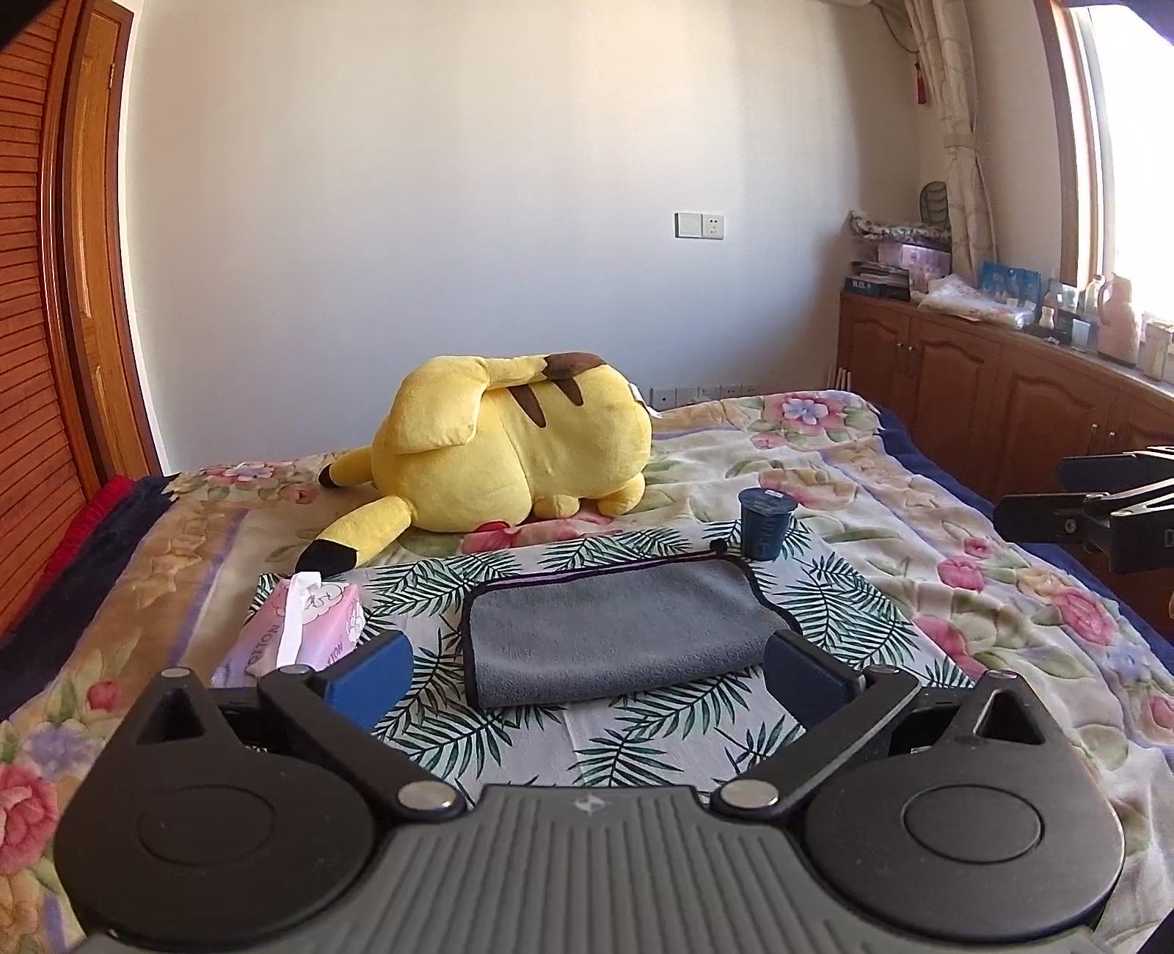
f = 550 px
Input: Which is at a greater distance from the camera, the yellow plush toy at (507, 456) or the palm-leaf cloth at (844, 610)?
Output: When the yellow plush toy at (507, 456) and the palm-leaf cloth at (844, 610) are compared by camera distance, the farther is the yellow plush toy.
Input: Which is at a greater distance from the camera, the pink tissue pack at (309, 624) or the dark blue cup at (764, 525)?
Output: When the pink tissue pack at (309, 624) and the dark blue cup at (764, 525) are compared by camera distance, the farther is the dark blue cup.
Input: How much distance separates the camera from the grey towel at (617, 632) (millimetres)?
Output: In camera coordinates, the grey towel at (617, 632) has a depth of 469 mm.
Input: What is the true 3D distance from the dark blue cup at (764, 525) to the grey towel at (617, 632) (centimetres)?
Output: Straight-line distance, the dark blue cup at (764, 525) to the grey towel at (617, 632): 20.9 cm.
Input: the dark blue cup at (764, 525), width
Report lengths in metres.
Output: The dark blue cup at (764, 525) has a width of 0.056 m.
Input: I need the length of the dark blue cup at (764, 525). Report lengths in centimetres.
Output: Physically, the dark blue cup at (764, 525) is about 7.9 cm in length.
